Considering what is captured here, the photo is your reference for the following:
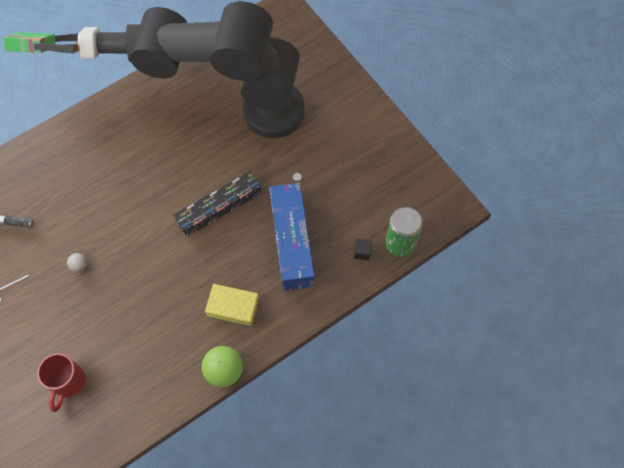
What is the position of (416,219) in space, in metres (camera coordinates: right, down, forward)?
(0.212, -0.029, 1.545)

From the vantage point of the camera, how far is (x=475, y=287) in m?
2.378

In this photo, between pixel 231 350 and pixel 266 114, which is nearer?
pixel 231 350

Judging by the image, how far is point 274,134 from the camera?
173.9cm

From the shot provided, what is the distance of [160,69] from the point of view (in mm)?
1714

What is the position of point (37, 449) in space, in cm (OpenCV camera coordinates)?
(-53.7, 42.3, 149.3)

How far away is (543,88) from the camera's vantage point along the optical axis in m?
2.661

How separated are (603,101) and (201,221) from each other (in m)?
1.648

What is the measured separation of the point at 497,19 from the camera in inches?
109.38

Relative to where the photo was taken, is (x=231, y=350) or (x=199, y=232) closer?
(x=231, y=350)

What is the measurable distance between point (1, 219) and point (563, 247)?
1.664 meters

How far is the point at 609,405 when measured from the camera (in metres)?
2.233

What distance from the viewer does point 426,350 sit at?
230.1 cm

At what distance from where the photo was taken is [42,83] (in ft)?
8.810

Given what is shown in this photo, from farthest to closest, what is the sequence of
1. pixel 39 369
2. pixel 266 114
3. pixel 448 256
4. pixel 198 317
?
1. pixel 448 256
2. pixel 266 114
3. pixel 198 317
4. pixel 39 369

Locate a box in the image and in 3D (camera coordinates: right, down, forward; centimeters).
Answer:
(26, 42), at (-62.0, -41.7, 165.9)

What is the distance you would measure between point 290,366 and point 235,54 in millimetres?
1089

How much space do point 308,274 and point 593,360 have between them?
1.156 meters
